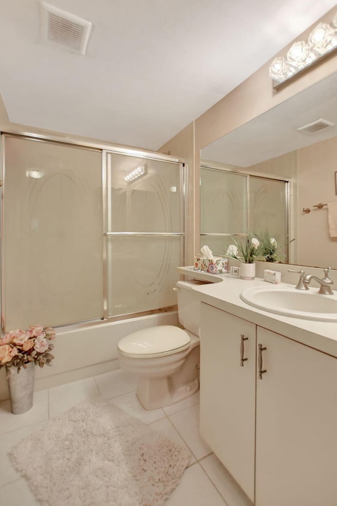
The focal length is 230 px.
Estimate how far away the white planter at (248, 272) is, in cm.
140.5
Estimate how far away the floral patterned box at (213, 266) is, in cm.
164.7
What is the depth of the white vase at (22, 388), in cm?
141.5
